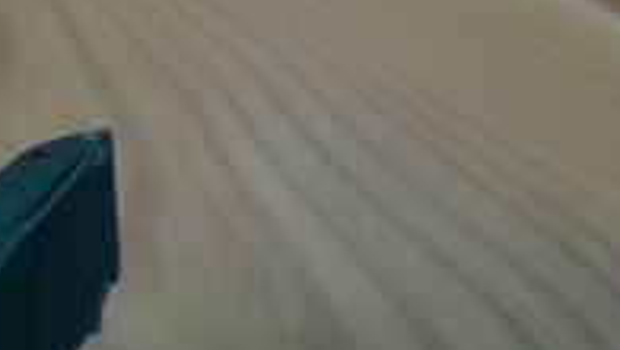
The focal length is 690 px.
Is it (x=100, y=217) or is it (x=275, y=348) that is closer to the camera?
(x=100, y=217)

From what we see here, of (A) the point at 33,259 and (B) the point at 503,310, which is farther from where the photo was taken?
(B) the point at 503,310

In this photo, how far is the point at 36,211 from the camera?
0.237 ft

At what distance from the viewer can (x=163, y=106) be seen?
6.99 inches

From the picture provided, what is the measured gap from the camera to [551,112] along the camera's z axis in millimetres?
171

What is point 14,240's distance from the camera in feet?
0.221

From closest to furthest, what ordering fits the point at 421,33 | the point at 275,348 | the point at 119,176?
1. the point at 275,348
2. the point at 119,176
3. the point at 421,33

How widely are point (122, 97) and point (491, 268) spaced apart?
3.98 inches

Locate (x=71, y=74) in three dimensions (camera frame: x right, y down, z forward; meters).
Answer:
(-0.064, -0.027, 0.185)

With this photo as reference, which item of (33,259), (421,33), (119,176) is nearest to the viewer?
(33,259)

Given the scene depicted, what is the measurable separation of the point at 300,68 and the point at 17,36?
0.083m

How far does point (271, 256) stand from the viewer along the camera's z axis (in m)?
0.152

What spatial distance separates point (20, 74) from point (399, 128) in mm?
103

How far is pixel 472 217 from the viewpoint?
0.155 m

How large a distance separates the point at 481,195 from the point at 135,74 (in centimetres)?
9.5

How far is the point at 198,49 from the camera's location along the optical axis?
0.619ft

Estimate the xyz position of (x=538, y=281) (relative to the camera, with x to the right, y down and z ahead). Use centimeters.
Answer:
(4.8, 2.2, 14.6)

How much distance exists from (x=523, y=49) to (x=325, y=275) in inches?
3.34

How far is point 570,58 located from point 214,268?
10.8 cm

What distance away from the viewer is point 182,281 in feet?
0.489

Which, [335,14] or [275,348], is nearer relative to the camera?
[275,348]

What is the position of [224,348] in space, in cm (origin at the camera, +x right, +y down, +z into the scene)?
(-1.7, 3.4, 14.1)

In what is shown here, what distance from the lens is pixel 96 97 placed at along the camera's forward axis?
180 millimetres
